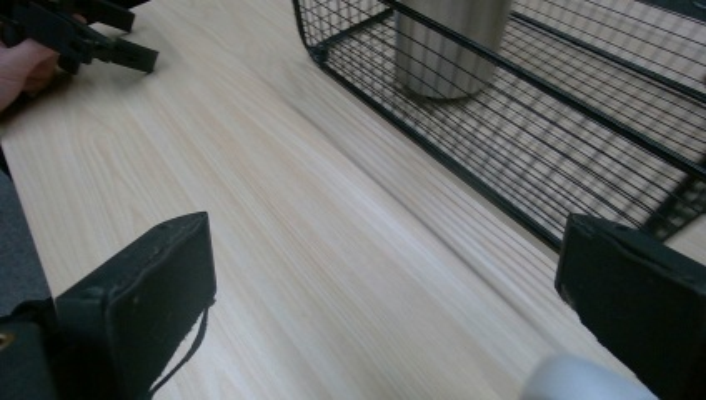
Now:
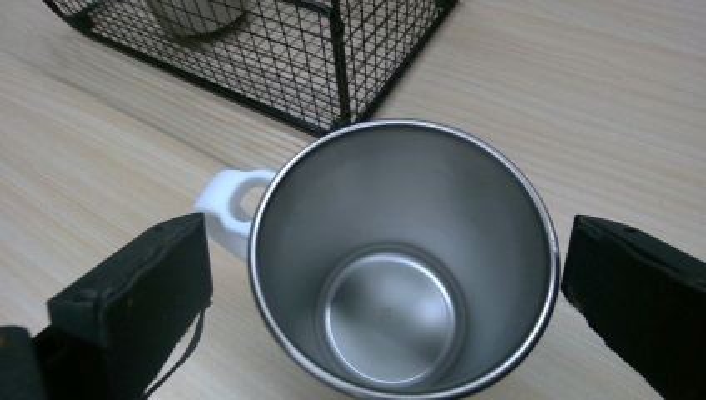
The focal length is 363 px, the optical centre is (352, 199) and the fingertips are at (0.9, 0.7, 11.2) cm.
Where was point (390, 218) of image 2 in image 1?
out of view
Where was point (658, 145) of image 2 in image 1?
out of view
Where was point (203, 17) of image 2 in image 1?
[449, 82]
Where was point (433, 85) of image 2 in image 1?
out of view
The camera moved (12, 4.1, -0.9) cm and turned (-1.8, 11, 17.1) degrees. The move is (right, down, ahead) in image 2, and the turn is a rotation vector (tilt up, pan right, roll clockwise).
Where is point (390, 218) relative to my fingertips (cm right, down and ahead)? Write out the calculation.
Match in image 1: out of view, so can't triangulate
Depth ≈ 12.2 cm
Right of the camera = (x − centre x) × depth ÷ focal length = (390 − 352) × 12.2 ÷ 363 = 1.3 cm
Down from the camera = (y − centre y) × depth ÷ focal length = (218 − 199) × 12.2 ÷ 363 = 0.6 cm
Offset = (right, down, depth) − fingertips = (1.3, 0.6, 12.2) − (0.9, 0.7, 11.2) = (0.4, -0.1, 1.0) cm
Between the fingers? maybe
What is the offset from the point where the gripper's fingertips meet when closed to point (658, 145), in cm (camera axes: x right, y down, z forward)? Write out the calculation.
Match in image 1: out of view, so can't triangulate
Depth ≈ 23.5 cm
Right of the camera ≈ 20.0 cm
Down from the camera ≈ -3.5 cm
Offset = (right, down, depth) − fingertips = (20.0, -3.5, 23.5) − (0.9, 0.7, 11.2) = (19.1, -4.2, 12.3) cm
Between the fingers? no
